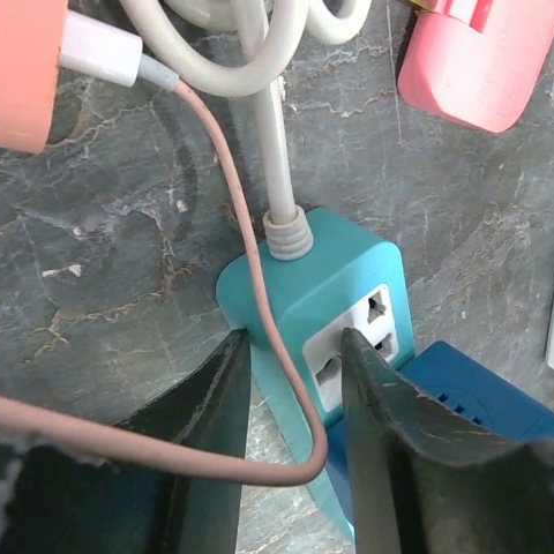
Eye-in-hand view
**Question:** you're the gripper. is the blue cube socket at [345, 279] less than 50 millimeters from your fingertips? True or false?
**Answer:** True.

